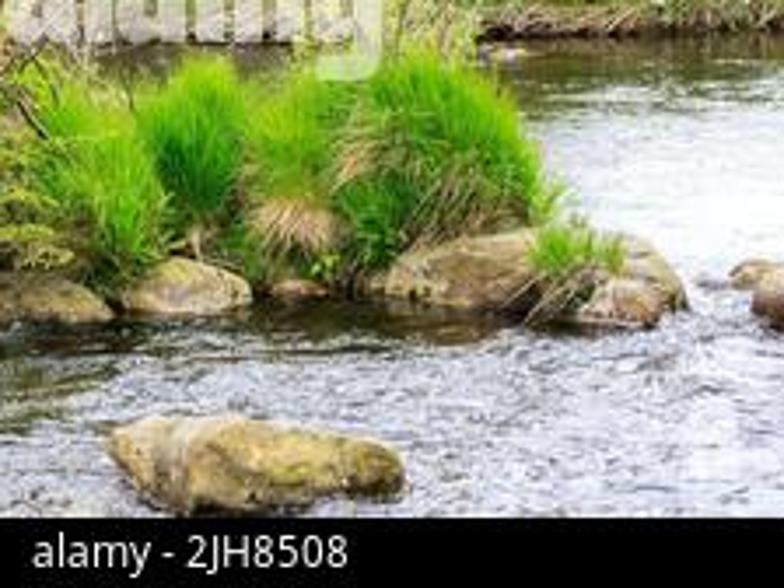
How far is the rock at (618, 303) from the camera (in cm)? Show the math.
Opposite edges: (572, 309), (668, 311)
Real size ≈ 36.0 cm
Size in the image = sqrt((668 - 572)^2 + (311 - 309)^2) = 96 px
Focal length ≈ 2730 px
Distance from the camera = focal length * real size / size in the image = 2730 * 36.0 / 96 = 1023.8 cm
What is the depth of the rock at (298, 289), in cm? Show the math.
Opposite edges: (268, 292), (328, 292)
Real size ≈ 24.0 cm
Size in the image = 328 - 268 = 60 px
Distance from the camera = focal length * real size / size in the image = 2730 * 24.0 / 60 = 1092.0 cm
